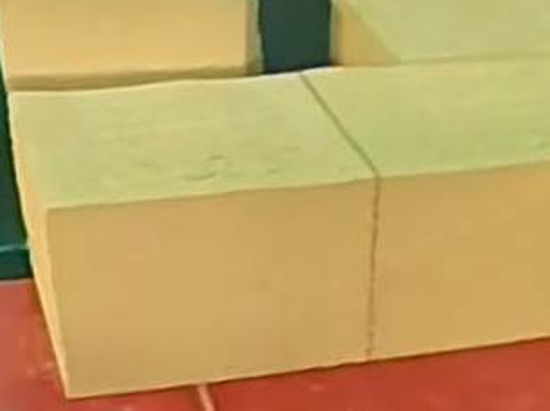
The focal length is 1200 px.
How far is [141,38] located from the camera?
762mm

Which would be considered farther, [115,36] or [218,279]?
[115,36]

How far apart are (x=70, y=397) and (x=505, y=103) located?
0.286 m

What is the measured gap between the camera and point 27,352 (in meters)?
0.620

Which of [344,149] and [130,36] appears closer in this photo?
[344,149]

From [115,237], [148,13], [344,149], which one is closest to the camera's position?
[115,237]

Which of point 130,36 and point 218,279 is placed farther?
point 130,36

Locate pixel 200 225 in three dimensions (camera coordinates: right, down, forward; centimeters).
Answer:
(-3.6, 0.9, 57.3)

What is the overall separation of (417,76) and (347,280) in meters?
0.145

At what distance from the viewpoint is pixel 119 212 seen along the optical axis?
1.823 feet

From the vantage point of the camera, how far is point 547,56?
735 millimetres

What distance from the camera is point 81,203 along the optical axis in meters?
0.547

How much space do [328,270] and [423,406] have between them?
87 mm

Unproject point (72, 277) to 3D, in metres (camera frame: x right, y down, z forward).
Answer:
(-0.096, 0.034, 0.568)

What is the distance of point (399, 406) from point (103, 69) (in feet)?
0.991

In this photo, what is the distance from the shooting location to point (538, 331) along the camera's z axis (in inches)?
26.52

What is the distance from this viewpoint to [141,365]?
60.8 cm

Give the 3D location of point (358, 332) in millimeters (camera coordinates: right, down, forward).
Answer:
(44, 67, 638)

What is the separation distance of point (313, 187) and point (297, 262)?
4.2 centimetres

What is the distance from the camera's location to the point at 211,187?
1.880 ft

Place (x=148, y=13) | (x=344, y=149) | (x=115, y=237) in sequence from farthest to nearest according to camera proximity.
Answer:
(x=148, y=13), (x=344, y=149), (x=115, y=237)

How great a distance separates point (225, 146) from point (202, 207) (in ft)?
0.161

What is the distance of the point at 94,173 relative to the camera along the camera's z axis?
1.848 ft
